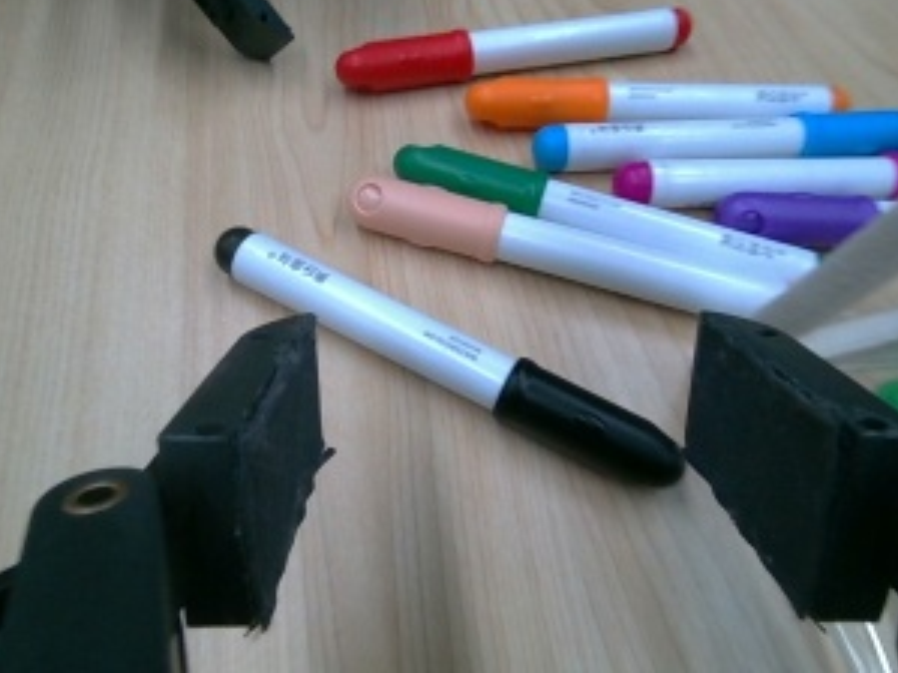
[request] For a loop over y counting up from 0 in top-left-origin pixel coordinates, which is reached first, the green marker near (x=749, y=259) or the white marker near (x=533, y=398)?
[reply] The green marker
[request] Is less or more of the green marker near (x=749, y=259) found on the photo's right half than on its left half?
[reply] More
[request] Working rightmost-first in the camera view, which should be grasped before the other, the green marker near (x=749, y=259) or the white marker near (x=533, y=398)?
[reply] The green marker
